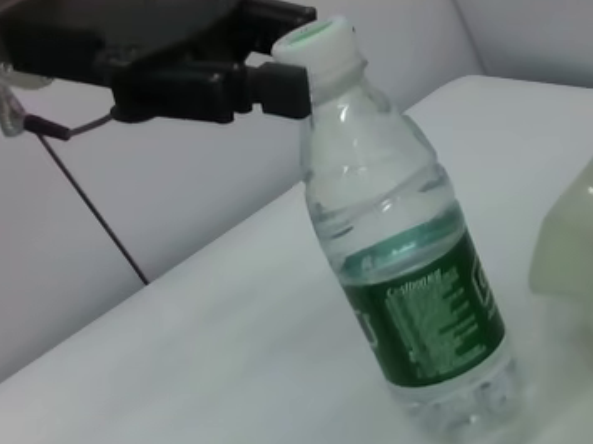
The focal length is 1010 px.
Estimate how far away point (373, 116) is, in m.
0.413
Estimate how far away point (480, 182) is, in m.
0.717
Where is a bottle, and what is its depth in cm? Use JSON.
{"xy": [386, 214], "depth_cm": 41.2}
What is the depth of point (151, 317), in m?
0.792
